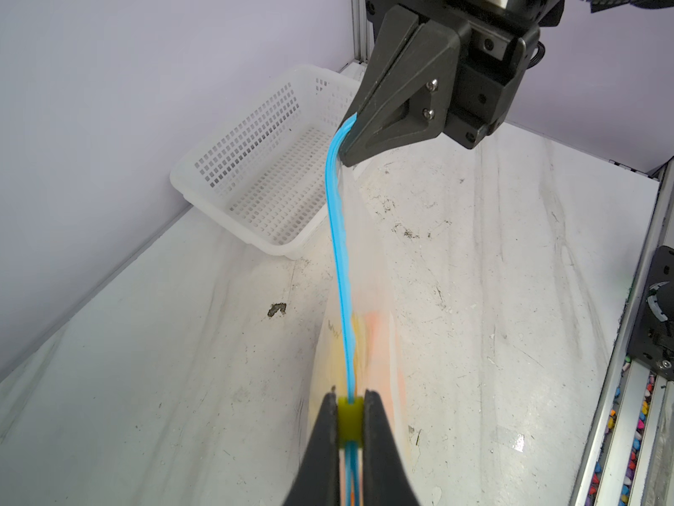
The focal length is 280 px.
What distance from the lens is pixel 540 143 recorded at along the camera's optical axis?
559mm

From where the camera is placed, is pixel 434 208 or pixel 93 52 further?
pixel 434 208

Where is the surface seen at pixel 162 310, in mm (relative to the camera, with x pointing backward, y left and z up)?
(-483, 283, -88)

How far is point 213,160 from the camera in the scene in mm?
515

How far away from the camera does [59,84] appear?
37.5 cm

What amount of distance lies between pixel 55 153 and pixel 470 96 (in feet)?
1.703

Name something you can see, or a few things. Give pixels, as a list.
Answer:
- light-blue zipper [340,262]

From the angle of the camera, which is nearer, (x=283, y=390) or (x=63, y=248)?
(x=283, y=390)

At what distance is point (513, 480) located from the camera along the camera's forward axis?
1.088 feet

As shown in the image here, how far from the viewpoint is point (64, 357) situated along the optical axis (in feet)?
1.525

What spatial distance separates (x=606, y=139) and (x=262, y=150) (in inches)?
28.03

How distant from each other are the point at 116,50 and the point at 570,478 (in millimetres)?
770

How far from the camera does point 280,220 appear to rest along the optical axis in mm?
531

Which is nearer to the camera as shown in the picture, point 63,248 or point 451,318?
point 451,318

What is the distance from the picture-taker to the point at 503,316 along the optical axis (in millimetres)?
417

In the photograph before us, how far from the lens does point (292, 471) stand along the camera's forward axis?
364mm

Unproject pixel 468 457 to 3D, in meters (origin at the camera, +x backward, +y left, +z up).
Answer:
(-0.347, -0.165, -0.237)

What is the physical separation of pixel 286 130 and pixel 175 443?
536 mm
